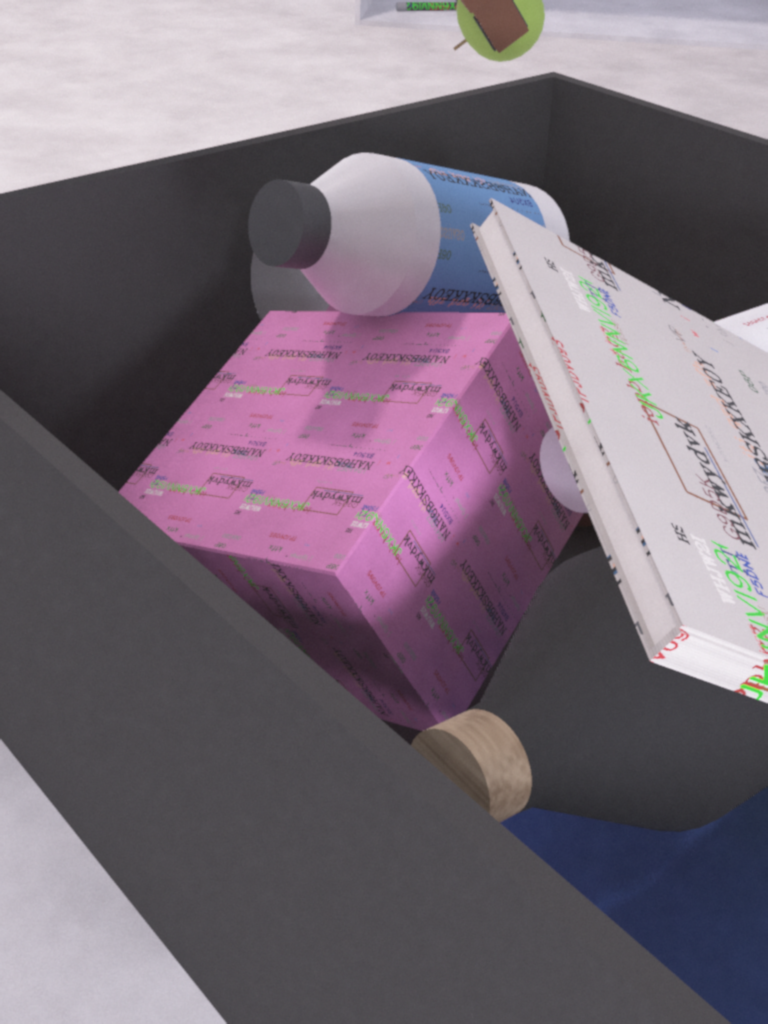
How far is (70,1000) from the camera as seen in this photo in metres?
0.399

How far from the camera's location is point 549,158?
2.289 feet

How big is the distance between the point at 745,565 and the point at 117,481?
0.400 metres

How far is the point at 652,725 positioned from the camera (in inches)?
13.39

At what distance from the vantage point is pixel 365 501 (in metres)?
0.408

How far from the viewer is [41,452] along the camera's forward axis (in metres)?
0.348

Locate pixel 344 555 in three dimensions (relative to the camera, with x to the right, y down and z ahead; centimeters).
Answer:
(-1.2, 1.4, 39.4)

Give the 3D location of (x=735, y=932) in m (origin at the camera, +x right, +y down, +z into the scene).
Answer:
(0.117, 0.139, 0.419)

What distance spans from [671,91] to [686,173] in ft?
2.281

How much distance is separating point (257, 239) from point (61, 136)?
0.726 meters

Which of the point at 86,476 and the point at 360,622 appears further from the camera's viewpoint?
the point at 360,622

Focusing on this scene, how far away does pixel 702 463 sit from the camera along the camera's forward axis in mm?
292

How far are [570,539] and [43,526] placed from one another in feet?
1.012

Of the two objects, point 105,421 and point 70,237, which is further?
point 105,421

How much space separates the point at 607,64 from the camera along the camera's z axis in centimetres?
134.1

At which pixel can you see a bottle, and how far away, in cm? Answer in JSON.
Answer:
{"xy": [391, 234], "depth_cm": 45.0}

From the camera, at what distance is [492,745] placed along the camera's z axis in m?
0.324

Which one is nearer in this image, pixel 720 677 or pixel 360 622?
pixel 720 677
